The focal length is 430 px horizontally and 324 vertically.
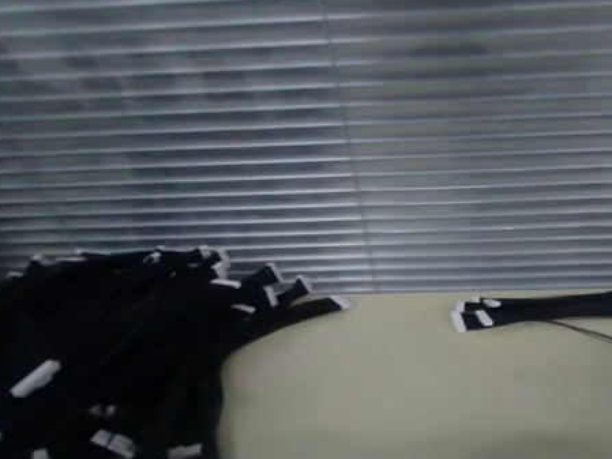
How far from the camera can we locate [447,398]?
0.295 m

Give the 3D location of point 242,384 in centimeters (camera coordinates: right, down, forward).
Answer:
(-5.3, 17.5, 36.9)

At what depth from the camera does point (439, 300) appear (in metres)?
0.477

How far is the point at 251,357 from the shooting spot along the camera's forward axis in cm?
41.5

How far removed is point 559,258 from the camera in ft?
1.566

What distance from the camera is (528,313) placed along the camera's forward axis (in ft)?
1.342

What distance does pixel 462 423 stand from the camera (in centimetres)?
26.5

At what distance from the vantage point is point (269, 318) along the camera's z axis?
0.484 metres

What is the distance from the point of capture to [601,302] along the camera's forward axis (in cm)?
40.5

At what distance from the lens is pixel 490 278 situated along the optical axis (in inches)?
19.78

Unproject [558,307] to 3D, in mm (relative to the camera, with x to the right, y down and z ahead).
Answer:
(273, 108, 411)
